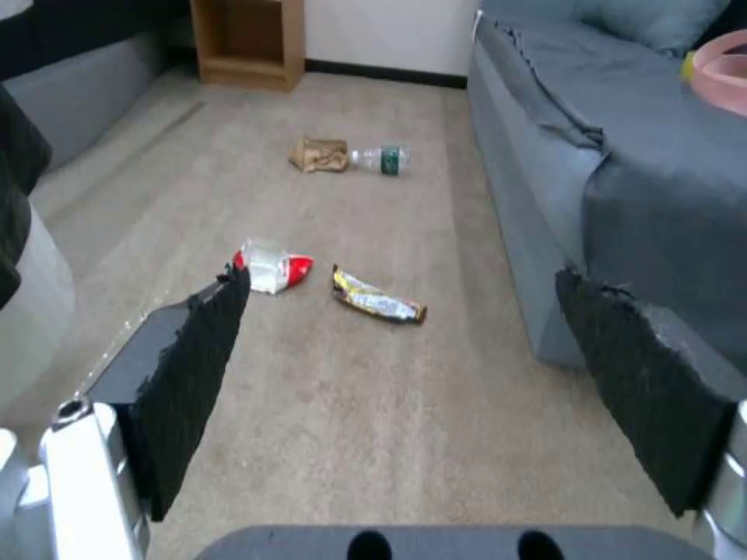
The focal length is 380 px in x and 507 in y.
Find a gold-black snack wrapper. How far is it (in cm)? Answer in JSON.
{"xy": [379, 296], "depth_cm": 75.8}
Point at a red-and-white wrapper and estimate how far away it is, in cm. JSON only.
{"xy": [273, 267], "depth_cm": 77.2}
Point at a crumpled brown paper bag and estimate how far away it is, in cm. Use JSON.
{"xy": [320, 154], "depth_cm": 115.8}
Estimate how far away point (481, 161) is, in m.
1.300
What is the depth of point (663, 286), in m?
0.517
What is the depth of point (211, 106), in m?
1.486
